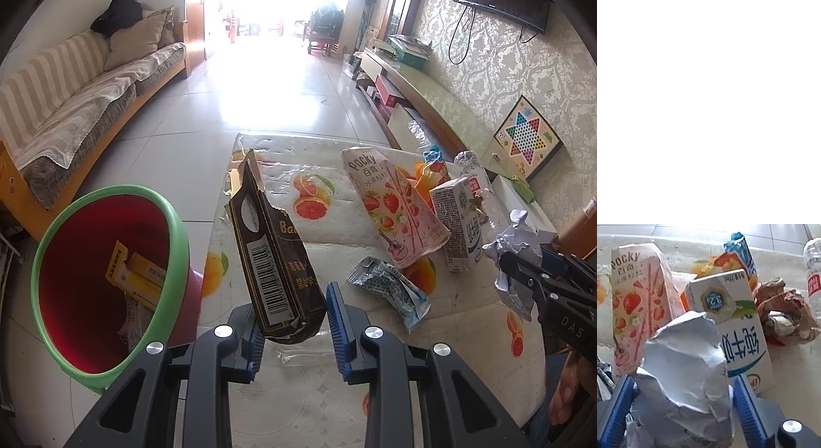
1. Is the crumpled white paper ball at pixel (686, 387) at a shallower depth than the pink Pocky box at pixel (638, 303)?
yes
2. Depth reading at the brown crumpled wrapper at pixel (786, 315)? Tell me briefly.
Somewhere near 240 mm.
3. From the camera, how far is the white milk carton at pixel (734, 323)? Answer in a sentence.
Its depth is about 207 mm.
